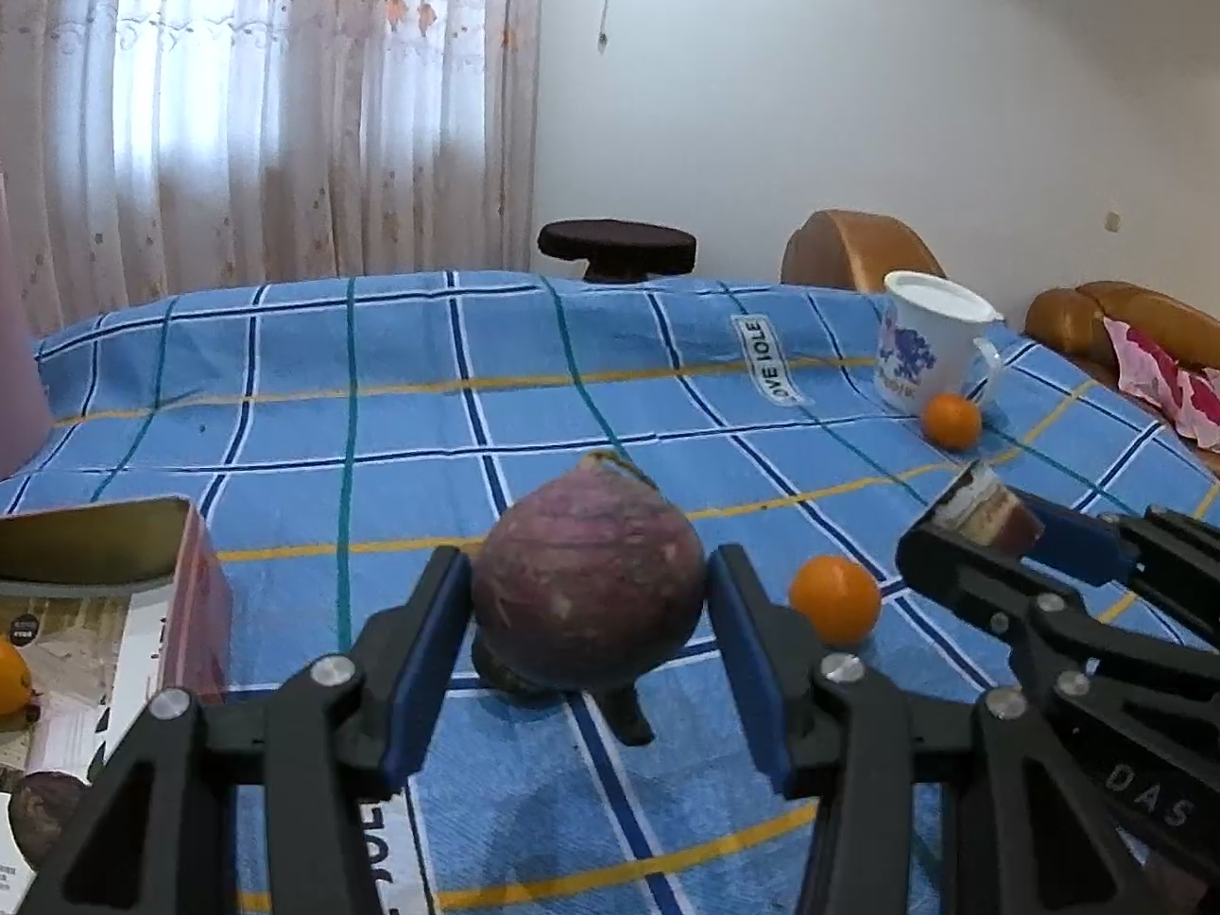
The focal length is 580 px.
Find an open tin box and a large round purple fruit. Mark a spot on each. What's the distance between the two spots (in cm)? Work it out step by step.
Open tin box: at (173, 522), depth ≈ 19.2 cm
Large round purple fruit: at (588, 587), depth ≈ 10.0 cm
Gap across the image ≈ 17.2 cm
Depth gap = 19.2 - 10.0 = 9.2 cm
Total distance = sqrt(gap across the image^2 + depth gap^2) = sqrt(17.2^2 + 9.2^2) = 19.5 cm
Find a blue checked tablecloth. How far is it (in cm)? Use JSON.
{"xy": [415, 390], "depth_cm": 38.0}
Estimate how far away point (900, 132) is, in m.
2.057
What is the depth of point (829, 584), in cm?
20.3
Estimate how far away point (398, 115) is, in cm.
152.5
